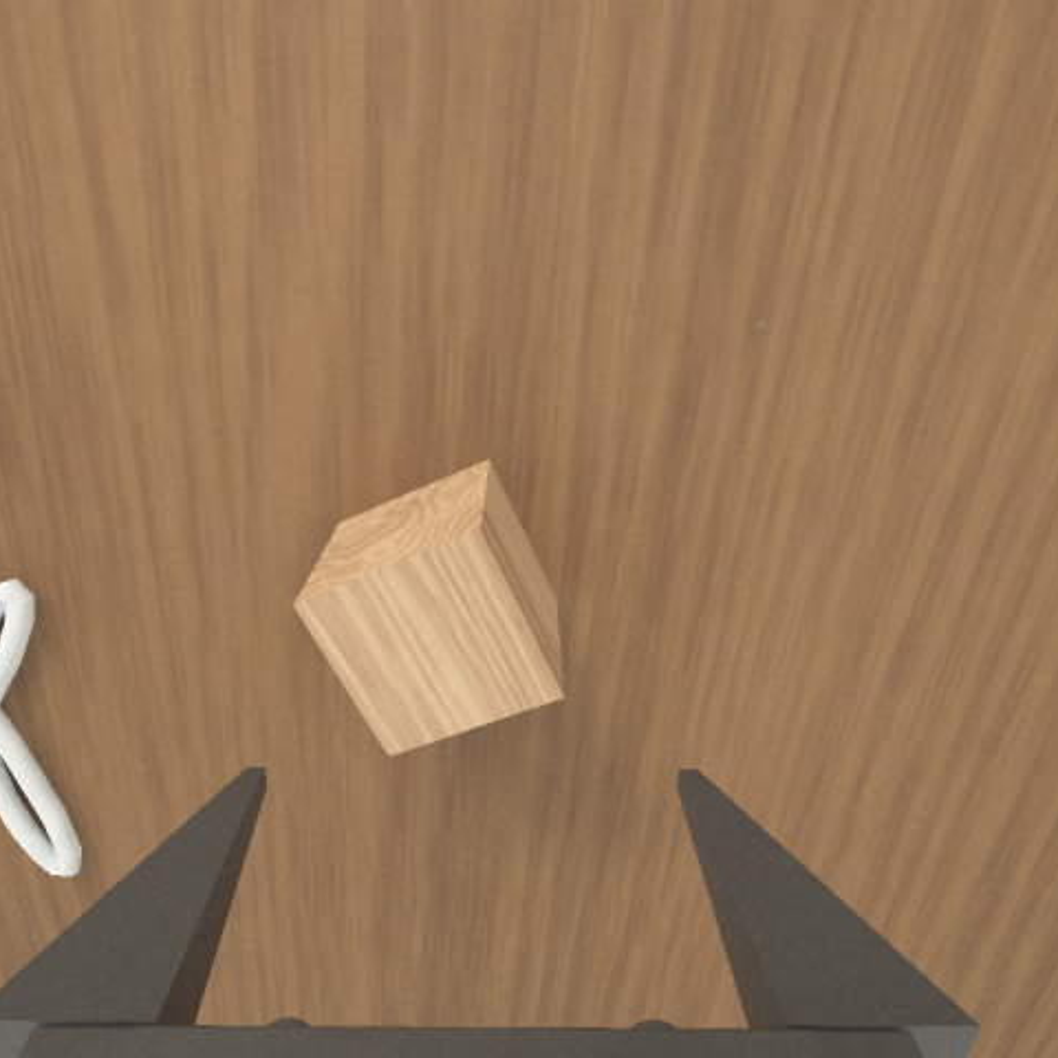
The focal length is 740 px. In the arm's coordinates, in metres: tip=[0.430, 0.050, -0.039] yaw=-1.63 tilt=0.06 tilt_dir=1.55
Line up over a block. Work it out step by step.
Block: pixel (437, 611)
Spot straight below the gripper: (479, 684)
Offset right in the image ≈ -0.008 m
Offset up in the image ≈ 0.016 m
Image right, in the arm's axes = (cos(yaw), sin(yaw)) = (cos(-1.63), sin(-1.63)) = (-0.059, -0.998)
Image up, in the arm's axes = (-sin(yaw), cos(yaw)) = (0.998, -0.059)
Move = offset right × image right + offset up × image up = -0.008 × (-0.059, -0.998) + 0.016 × (0.998, -0.059) = (0.016, 0.007) m
Goal = tip + move = (0.430, 0.050) + (0.016, 0.007) = (0.446, 0.057) m
Distance to move = √(0.016² + 0.007²) = 0.017 m
Lined up already (within 0.02 m)? 0.017 < 0.02, so yes
